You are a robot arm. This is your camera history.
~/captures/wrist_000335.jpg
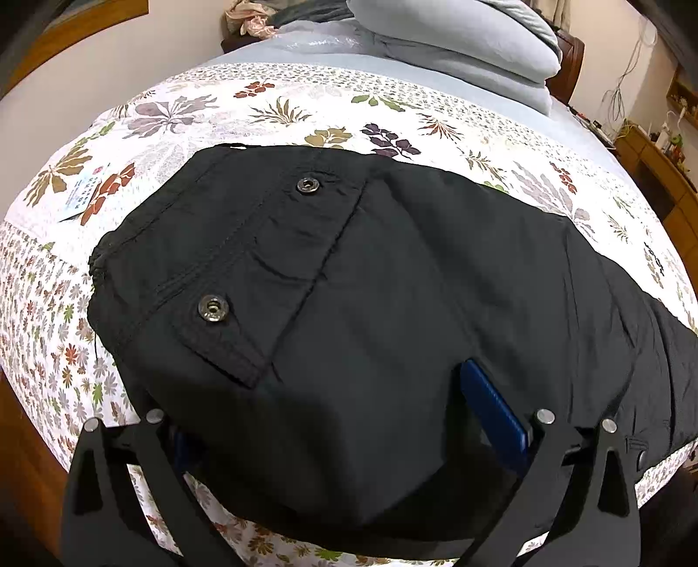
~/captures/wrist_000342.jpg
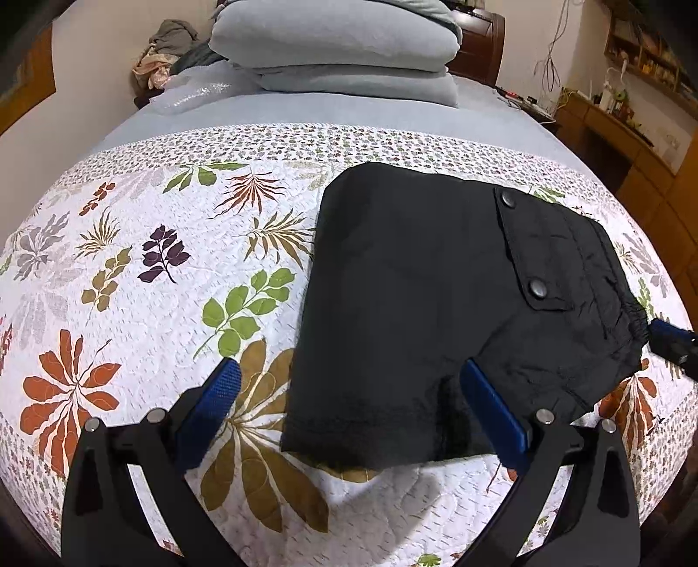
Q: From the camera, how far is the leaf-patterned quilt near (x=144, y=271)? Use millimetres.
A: About 225 mm.
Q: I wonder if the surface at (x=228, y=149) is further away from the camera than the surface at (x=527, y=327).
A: Yes.
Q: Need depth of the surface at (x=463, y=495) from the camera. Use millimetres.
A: About 133 mm.
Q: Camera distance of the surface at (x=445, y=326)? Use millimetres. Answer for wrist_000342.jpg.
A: About 147 mm.
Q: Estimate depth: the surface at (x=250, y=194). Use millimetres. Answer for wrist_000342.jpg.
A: About 322 mm.
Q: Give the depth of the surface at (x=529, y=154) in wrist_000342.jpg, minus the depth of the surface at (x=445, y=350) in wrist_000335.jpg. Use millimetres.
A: 390 mm.
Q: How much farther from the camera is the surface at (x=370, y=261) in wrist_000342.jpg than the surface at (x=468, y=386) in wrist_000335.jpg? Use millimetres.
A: 69 mm.
